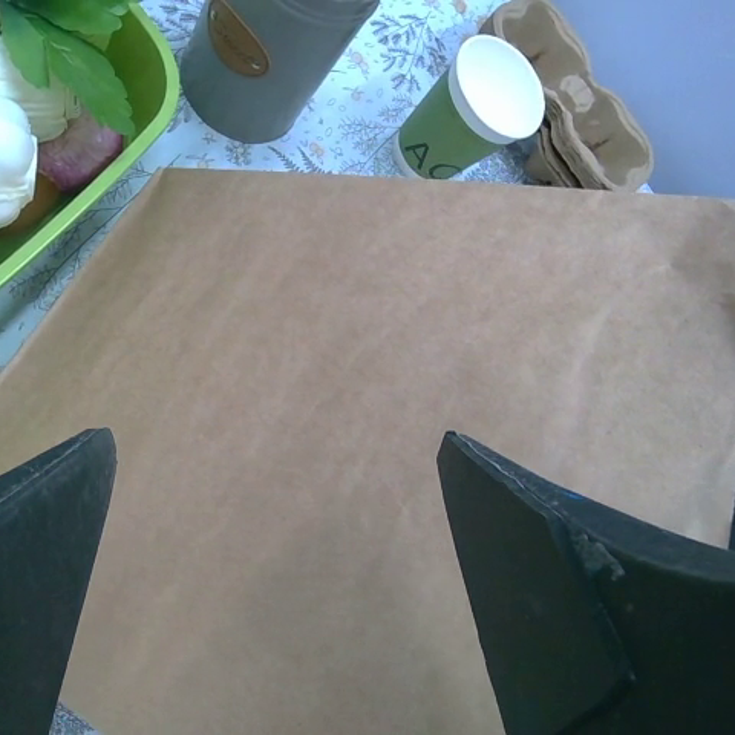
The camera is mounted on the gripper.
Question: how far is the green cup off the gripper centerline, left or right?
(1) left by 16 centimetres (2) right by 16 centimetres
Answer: (2)

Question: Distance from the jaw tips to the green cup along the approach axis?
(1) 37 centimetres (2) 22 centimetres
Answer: (1)

